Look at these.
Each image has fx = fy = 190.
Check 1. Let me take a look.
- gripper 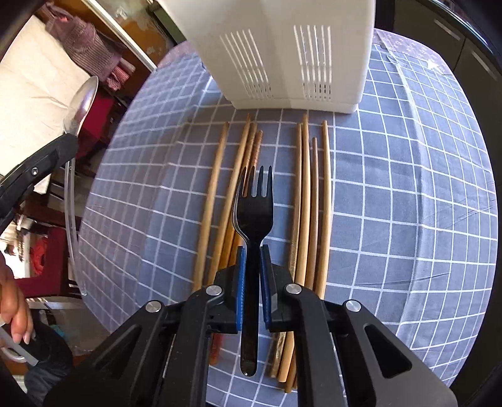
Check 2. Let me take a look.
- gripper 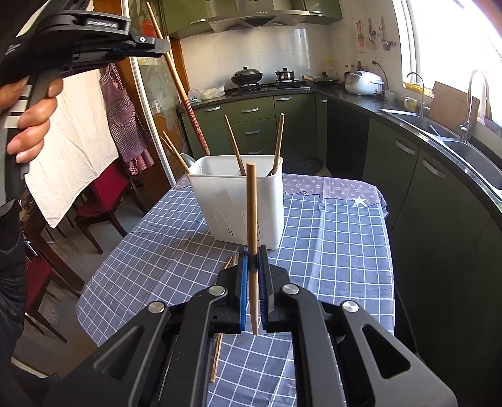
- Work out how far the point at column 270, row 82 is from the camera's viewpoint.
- 186.0 cm
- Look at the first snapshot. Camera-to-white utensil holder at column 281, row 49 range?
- 12.0 cm
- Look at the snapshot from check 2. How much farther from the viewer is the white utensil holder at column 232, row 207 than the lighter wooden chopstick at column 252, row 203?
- 18.5 cm
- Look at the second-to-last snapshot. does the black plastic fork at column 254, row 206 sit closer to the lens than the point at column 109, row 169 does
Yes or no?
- yes
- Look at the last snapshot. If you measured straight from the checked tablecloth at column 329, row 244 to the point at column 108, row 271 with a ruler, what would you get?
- 48.3 cm
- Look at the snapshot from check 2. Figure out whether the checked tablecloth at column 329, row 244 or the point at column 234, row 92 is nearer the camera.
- the checked tablecloth at column 329, row 244
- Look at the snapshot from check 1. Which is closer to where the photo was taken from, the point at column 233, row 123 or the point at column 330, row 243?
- the point at column 330, row 243
